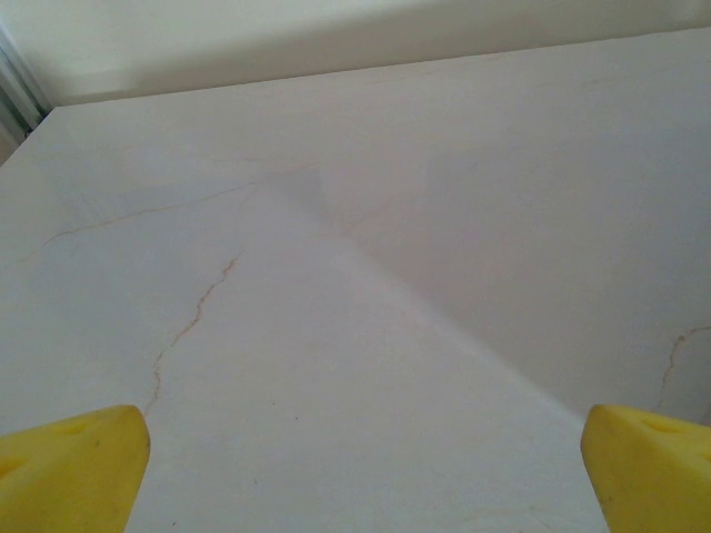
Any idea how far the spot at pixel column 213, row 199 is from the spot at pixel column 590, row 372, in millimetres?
236 millimetres
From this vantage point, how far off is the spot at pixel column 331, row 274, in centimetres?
23.2 centimetres
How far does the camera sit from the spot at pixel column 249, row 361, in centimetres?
20.1 centimetres
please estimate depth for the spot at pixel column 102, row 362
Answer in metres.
0.208 metres
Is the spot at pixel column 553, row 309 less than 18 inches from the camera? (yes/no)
Yes
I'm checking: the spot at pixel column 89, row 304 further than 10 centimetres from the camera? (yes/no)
Yes
